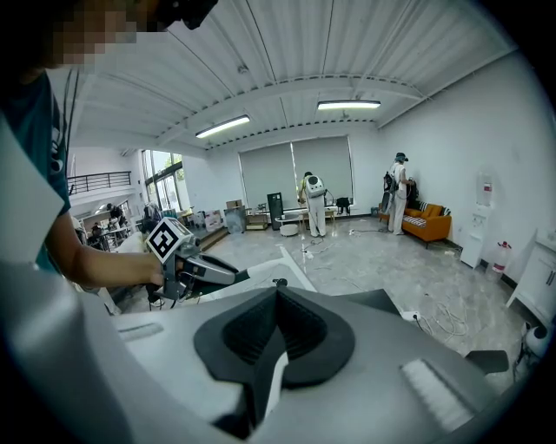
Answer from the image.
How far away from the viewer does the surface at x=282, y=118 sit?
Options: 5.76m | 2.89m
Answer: 2.89m
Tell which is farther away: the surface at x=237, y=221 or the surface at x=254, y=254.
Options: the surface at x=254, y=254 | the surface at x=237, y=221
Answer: the surface at x=237, y=221
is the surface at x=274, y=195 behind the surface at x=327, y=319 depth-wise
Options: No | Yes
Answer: Yes
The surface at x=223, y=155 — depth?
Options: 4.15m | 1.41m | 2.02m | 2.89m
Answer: 4.15m
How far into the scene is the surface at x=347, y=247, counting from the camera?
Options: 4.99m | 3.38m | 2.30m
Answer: 2.30m
